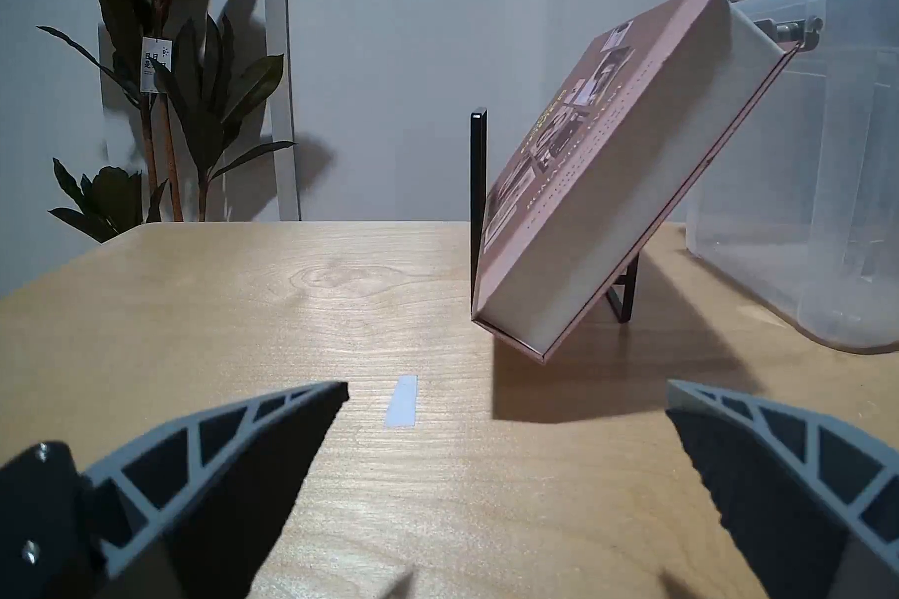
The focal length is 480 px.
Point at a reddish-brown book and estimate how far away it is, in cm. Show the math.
Pixel: (661, 87)
Endpoints: (479, 323), (728, 1)
Size in pixels = sqrt((728 - 479)**2 + (323 - 1)**2) = 407 px
Actual size ~ 16.3 cm
Distance from the camera = focal length * actual size / size in pixels = 480 * 16.3 / 407 = 19.2 cm
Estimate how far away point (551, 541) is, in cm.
16.6
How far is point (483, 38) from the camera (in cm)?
143.4
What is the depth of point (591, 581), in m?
0.151
